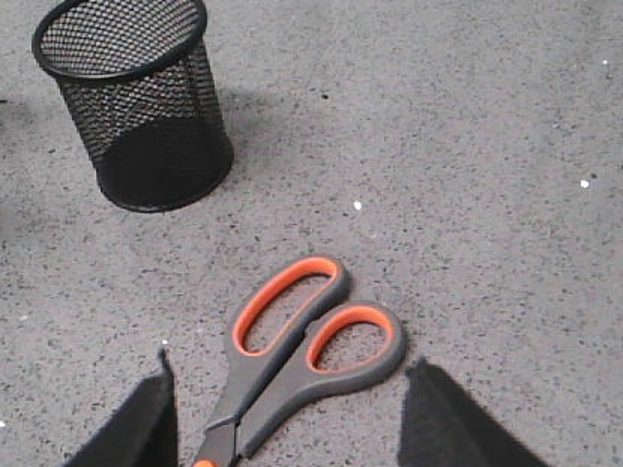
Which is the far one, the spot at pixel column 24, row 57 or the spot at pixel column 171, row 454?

spot at pixel column 24, row 57

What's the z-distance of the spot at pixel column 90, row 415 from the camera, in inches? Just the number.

13.0

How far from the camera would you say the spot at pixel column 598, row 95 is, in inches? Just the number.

17.5

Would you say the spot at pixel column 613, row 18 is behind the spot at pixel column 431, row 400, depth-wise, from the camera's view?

yes

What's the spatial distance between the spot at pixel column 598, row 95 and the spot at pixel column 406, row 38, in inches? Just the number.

5.2

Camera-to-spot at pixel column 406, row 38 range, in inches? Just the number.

19.9

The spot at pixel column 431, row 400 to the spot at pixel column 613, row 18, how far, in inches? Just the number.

18.3

